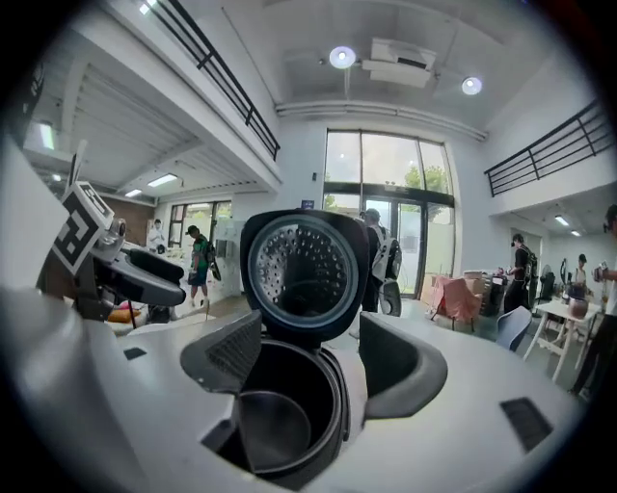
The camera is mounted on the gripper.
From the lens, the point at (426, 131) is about 2.6 meters away.
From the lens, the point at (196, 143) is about 1.5 meters away.
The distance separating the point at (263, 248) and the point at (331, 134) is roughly 4.3 meters.
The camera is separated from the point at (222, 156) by 2.1 meters.
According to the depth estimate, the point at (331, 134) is 3.4 meters from the camera.
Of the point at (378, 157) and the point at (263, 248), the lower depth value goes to the point at (263, 248).
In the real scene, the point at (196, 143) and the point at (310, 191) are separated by 2.4 meters, point to point.
